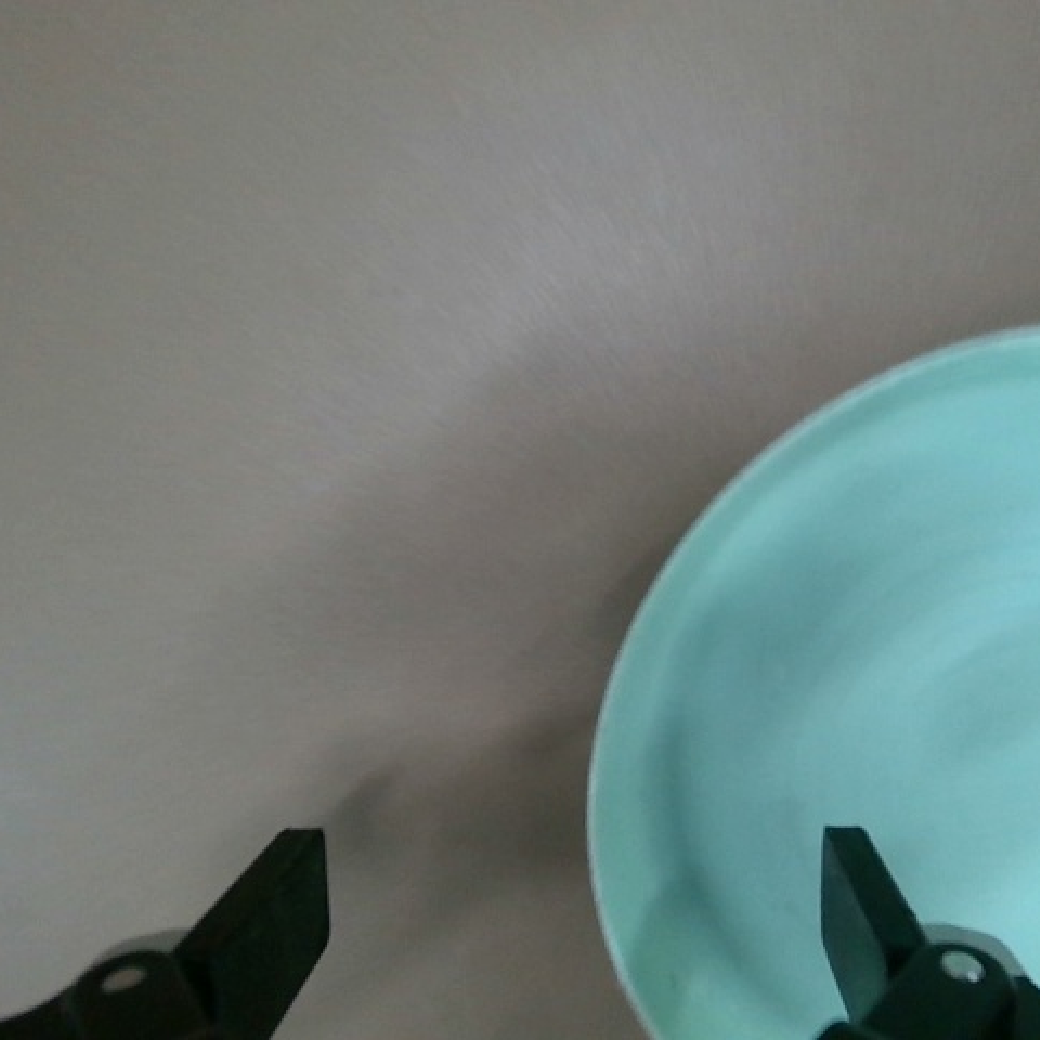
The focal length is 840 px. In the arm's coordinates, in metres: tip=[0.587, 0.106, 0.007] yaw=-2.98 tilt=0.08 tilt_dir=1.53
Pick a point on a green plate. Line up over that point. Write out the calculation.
Green plate: pixel (991, 622)
Spot straight below the gripper: (577, 836)
Offset right in the image ≈ 0.085 m
Offset up in the image ≈ 0.040 m
Image right, in the arm's axes = (cos(yaw), sin(yaw)) = (cos(-2.98), sin(-2.98)) = (-0.987, -0.161)
Image up, in the arm's axes = (-sin(yaw), cos(yaw)) = (0.161, -0.987)
Move = offset right × image right + offset up × image up = 0.085 × (-0.987, -0.161) + 0.040 × (0.161, -0.987) = (-0.077, -0.053) m
Target = tip + move = (0.587, 0.106) + (-0.077, -0.053) = (0.510, 0.053) m
Distance to move = √((-0.077)² + (-0.053)²) = 0.093 m
Lined up before moving (within 0.02 m)? 0.093 ≥ 0.02, so no
